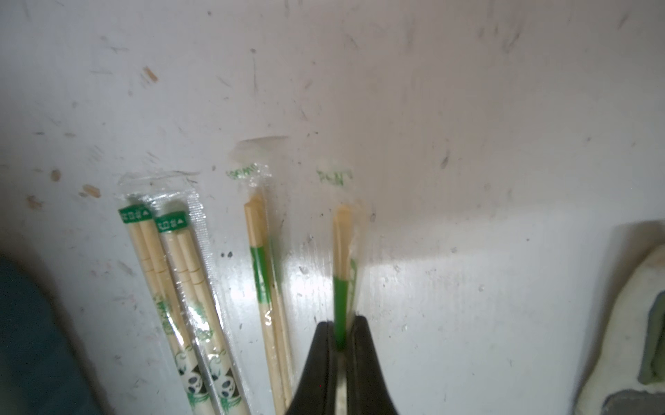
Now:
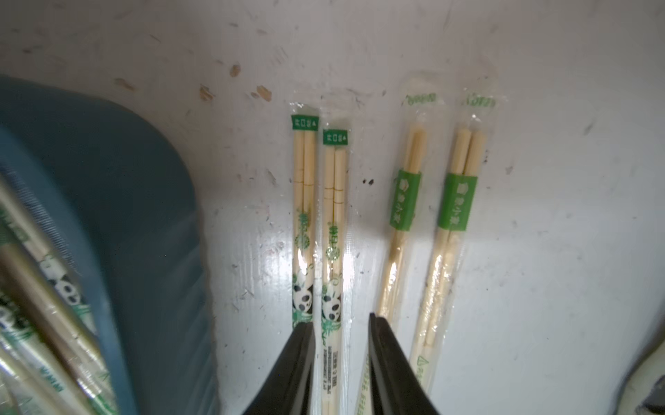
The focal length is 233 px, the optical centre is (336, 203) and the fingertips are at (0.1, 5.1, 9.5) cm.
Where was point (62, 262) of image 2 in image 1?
out of view
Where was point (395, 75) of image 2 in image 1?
[220, 149]
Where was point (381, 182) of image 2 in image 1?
[240, 252]
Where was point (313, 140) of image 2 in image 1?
[152, 228]
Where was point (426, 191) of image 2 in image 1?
[291, 252]
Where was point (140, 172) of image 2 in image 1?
out of view
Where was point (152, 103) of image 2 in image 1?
out of view
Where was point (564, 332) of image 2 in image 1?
[491, 365]
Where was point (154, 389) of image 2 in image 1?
out of view
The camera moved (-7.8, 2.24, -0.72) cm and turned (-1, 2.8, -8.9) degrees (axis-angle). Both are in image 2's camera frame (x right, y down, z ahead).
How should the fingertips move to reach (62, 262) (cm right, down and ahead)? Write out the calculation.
Match in image 1: out of view, so can't triangulate
Depth by eye ≈ 11.6 cm
Right of the camera ≈ -13.7 cm
Down from the camera ≈ 2.7 cm
Offset = (right, down, depth) − fingertips = (-13.7, 2.7, 11.6) − (0.1, 5.1, 9.5) = (-13.8, -2.4, 2.1) cm
Between the fingers? no
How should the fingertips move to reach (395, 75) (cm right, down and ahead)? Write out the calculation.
Match in image 1: (220, 149)
Lens distortion: small
With the camera's turn undone = (220, 149) rotated by (1, -2.8, 8.9) degrees = (215, 125)
Disparity in x = 215 − 395 = -180 px
Pixels from centre = 215 − 336 = -121 px
Depth = (focal length × move right − pixels from centre × move ahead) ÷ disparity = (233 × (-7.8) − (-121) × (-0.72)) ÷ (-180) = (-1817.4 − 87.12) ÷ (-180) = -1904.52 ÷ (-180) = 10.6 cm
Right of the camera ≈ 2.7 cm
Down from the camera ≈ -5.4 cm
Offset = (right, down, depth) − fingertips = (2.7, -5.4, 10.6) − (0.1, 5.1, 9.5) = (2.6, -10.5, 1.1) cm
Between the fingers? no
